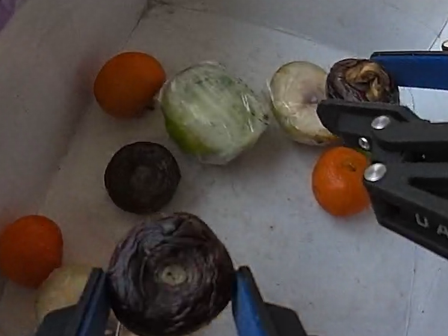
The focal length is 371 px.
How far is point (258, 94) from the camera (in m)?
0.25
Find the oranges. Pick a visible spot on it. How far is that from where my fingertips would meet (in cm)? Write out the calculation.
Where the fingertips would meet: pixel (171, 284), depth ≈ 13.1 cm
Oranges: pixel (129, 83), depth ≈ 20.8 cm
Forward = object depth - fingertip depth = 20.8 - 13.1 = 7.7 cm
Right of the fingertips ≈ -2.4 cm
Down from the fingertips ≈ -9.5 cm
Total distance = √(forward² + right² + down²) = √(7.7² + (-2.4)² + (-9.5)²) = 12.5 cm
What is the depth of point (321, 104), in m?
0.15
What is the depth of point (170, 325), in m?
0.11
